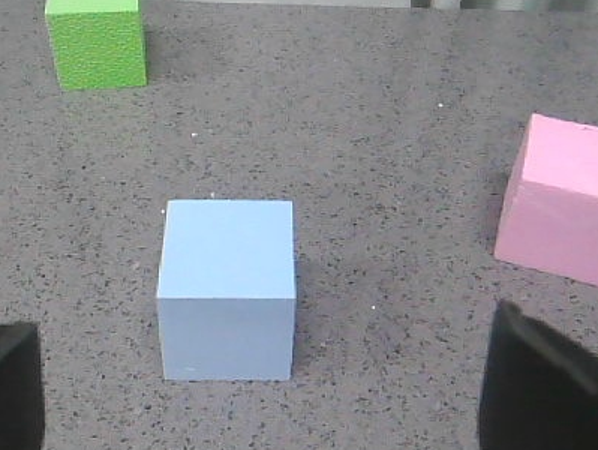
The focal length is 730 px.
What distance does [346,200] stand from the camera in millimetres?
443

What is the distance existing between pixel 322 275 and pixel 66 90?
241mm

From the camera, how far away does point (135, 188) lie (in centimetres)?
44.1

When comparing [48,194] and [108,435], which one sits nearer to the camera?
[108,435]

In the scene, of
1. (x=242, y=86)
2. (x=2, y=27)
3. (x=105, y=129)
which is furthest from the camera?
(x=2, y=27)

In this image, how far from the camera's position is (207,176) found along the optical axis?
0.45 m

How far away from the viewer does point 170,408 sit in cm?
33.8

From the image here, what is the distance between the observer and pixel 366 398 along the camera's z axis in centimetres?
34.7

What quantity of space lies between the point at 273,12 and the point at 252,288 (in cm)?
35.3

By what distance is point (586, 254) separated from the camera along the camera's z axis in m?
0.39

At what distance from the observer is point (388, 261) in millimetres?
409

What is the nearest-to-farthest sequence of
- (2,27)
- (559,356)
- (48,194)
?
1. (559,356)
2. (48,194)
3. (2,27)

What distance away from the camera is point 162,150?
0.47 metres

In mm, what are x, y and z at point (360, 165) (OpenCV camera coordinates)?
(39, -38, 466)

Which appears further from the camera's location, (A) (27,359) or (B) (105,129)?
(B) (105,129)

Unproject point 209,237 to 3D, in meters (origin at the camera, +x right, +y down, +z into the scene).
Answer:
(-0.041, 0.006, 0.331)

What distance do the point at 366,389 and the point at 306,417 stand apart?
3.2 centimetres

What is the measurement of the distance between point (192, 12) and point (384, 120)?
0.660 ft

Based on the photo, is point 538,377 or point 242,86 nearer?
point 538,377

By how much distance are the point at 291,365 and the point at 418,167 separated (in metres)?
0.17

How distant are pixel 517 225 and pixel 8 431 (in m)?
0.34

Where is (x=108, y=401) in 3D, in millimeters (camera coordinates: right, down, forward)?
(-88, 81, 338)

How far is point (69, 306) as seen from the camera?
1.233 ft
